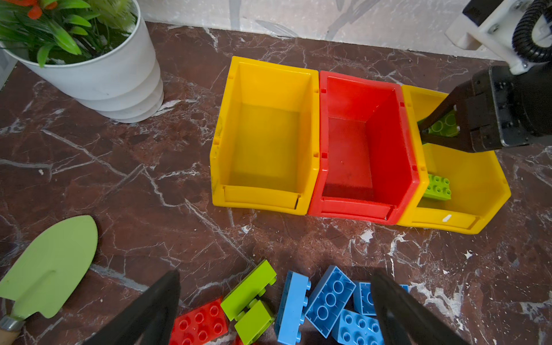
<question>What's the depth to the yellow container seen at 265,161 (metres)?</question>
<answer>Around 0.297 metres.</answer>
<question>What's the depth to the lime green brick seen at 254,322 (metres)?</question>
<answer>Around 0.188 metres.</answer>
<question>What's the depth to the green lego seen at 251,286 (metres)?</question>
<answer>Around 0.213 metres.</answer>
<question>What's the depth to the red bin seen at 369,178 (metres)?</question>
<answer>Around 0.306 metres.</answer>
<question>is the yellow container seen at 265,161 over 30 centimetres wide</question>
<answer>Nope</answer>
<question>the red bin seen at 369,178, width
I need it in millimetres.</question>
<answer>Probably around 119 millimetres.</answer>
